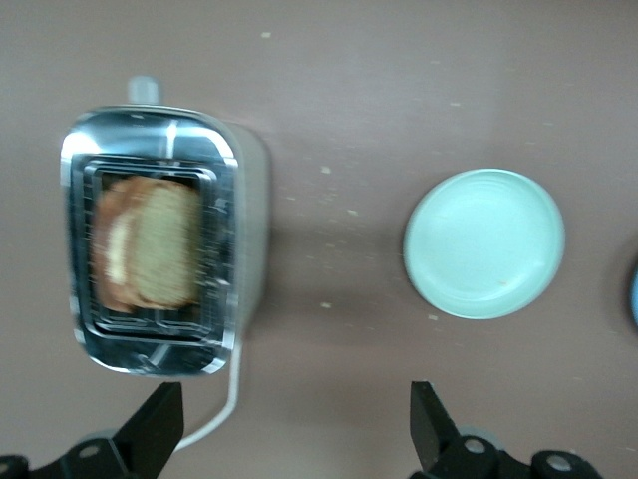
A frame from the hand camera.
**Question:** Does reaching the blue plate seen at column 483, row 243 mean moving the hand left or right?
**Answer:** right

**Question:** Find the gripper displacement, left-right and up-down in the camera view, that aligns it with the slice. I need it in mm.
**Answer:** left: 124, up: 51

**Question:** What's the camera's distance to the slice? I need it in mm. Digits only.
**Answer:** 291

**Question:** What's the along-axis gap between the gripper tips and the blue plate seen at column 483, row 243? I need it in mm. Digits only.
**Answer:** 353

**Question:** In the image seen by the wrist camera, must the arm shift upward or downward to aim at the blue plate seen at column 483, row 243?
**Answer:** up

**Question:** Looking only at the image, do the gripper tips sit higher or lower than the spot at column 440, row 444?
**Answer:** higher

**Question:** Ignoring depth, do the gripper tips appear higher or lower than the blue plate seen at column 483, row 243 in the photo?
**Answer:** lower

